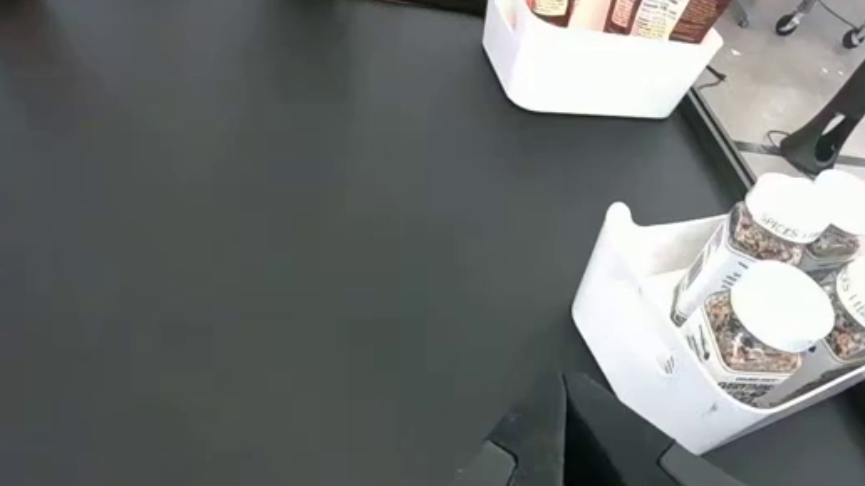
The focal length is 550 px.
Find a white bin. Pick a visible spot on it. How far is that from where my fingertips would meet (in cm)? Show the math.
Where the fingertips would meet: pixel (562, 394), depth: about 10.9 cm
White bin: pixel (572, 71), depth: about 46.1 cm
Forward = object depth - fingertip depth = 46.1 - 10.9 = 35.2 cm
Right of the fingertips: about 4.3 cm
Down from the fingertips: about -21.4 cm
Total distance = sqrt(forward^2 + right^2 + down^2) = sqrt(35.2^2 + 4.3^2 + (-21.4)^2) = 41.4 cm
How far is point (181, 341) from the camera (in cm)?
27.5
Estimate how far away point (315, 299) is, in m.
0.312
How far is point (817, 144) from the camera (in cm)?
215.1
